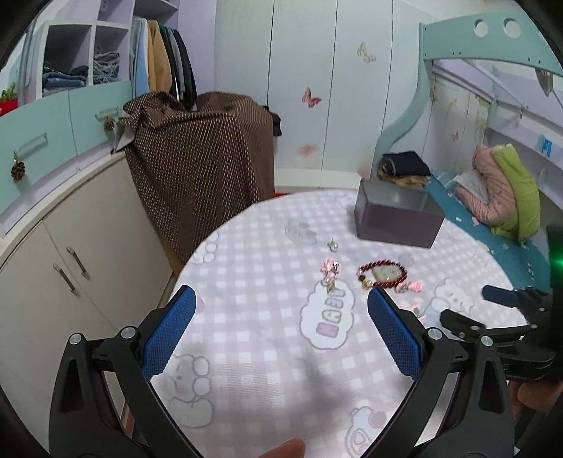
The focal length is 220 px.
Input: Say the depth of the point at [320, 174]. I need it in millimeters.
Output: 1376 millimeters.
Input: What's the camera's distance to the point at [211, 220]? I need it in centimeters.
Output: 77 centimeters from the camera.
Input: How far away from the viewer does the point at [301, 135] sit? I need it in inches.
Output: Somewhere near 53 inches.
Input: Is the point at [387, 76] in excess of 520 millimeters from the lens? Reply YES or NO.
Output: YES
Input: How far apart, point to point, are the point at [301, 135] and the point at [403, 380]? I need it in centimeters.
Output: Around 141 centimeters, point to point.
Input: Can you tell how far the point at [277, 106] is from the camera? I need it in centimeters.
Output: Roughly 122 centimeters from the viewpoint.
